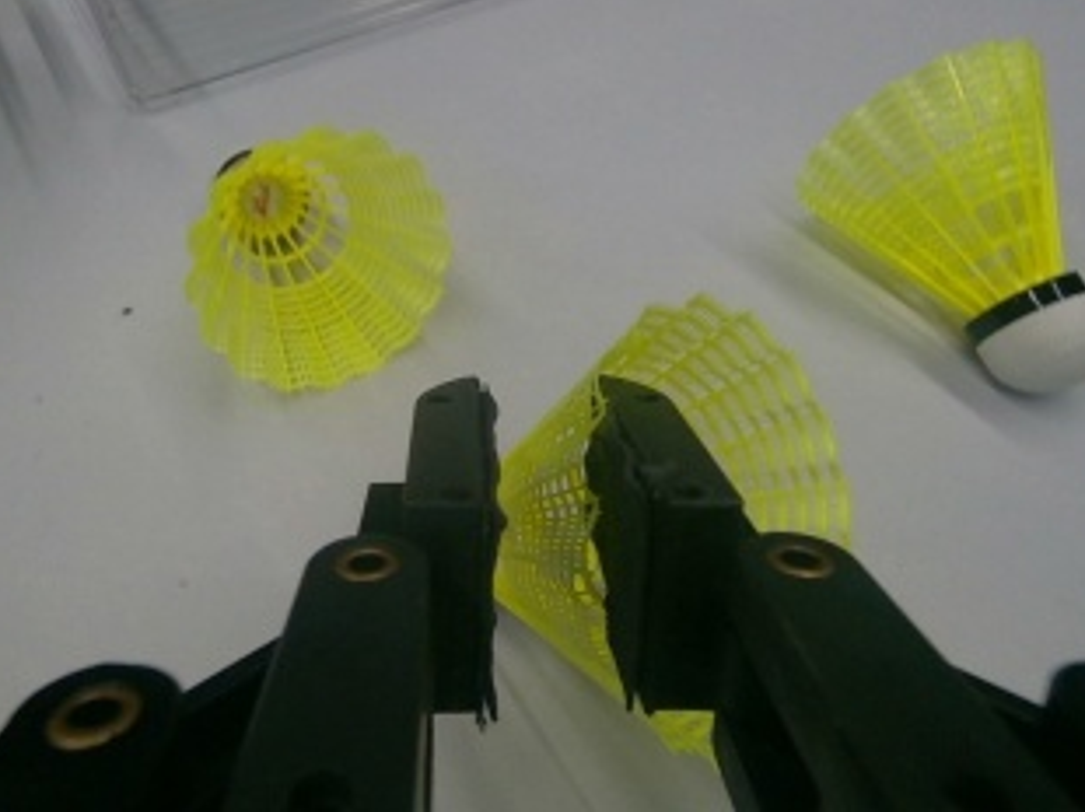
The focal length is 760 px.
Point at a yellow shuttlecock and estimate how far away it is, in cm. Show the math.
Position in the image: (929, 176)
Edge pixels: (907, 77), (980, 358)
Apparent size = sqrt((980 - 907)^2 + (358 - 77)^2) = 290 px
Actual size: about 7.2 cm
Depth = focal length * actual size / apparent size = 760 * 7.2 / 290 = 18.9 cm
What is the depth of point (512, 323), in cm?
21.2
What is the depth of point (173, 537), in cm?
17.4
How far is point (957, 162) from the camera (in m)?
0.185
